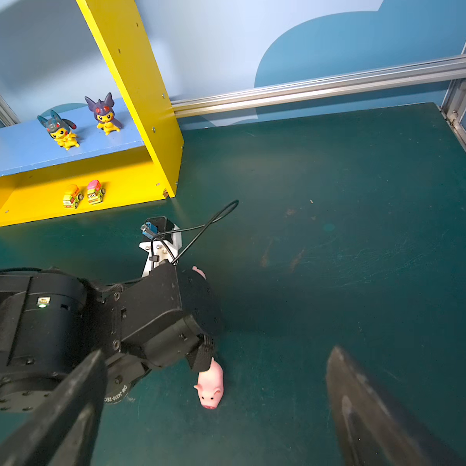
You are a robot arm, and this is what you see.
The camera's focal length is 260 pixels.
* **the pink pig at (210, 386) distance along gripper axis (centimeters):** 14
